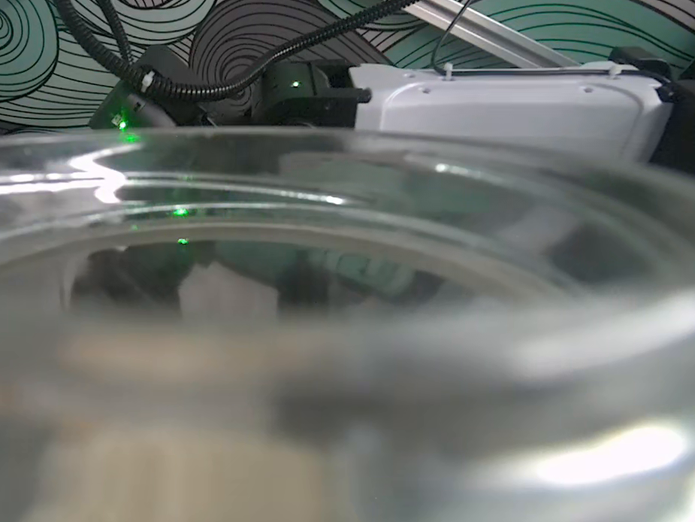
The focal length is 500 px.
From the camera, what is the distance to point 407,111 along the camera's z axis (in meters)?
0.307

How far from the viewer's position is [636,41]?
0.712m

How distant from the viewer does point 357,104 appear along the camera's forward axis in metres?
0.296

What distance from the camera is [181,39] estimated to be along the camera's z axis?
0.610 meters

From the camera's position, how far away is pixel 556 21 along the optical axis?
0.680 metres

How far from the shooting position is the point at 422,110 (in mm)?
309

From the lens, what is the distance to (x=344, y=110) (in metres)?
0.292

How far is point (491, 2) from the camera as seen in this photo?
2.146 ft
